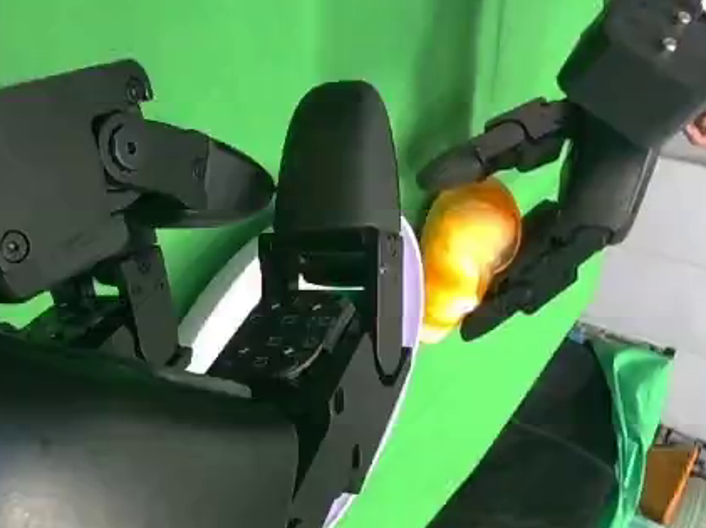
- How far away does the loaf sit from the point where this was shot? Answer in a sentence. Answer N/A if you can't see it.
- The loaf lies at roughly 32.2 cm from the camera.
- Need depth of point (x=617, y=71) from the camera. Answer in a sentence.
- Point (x=617, y=71) appears at a camera distance of 25.6 cm.
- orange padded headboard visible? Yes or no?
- no
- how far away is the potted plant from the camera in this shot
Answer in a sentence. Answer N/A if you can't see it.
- N/A
